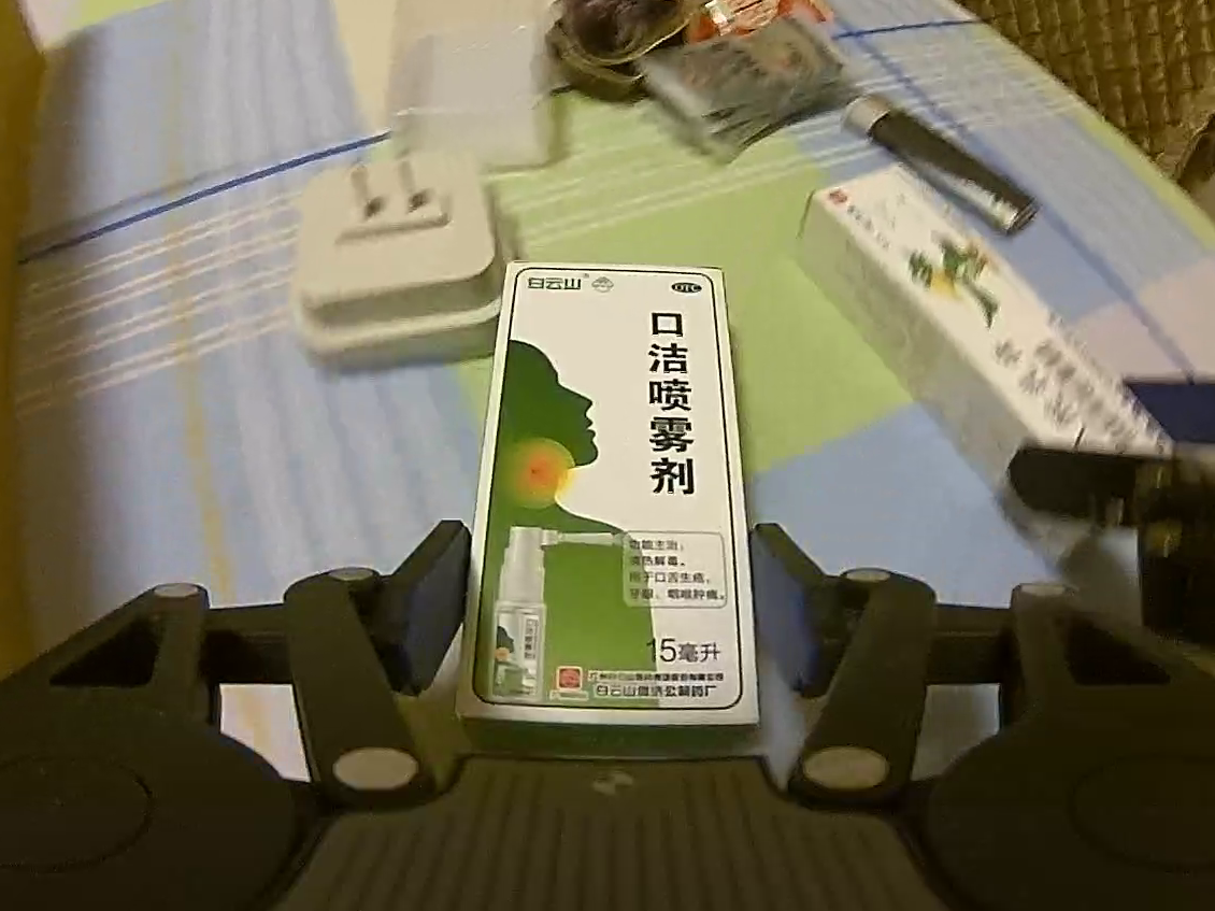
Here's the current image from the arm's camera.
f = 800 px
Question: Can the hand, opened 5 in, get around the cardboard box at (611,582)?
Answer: Yes

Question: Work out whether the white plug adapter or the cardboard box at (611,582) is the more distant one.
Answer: white plug adapter

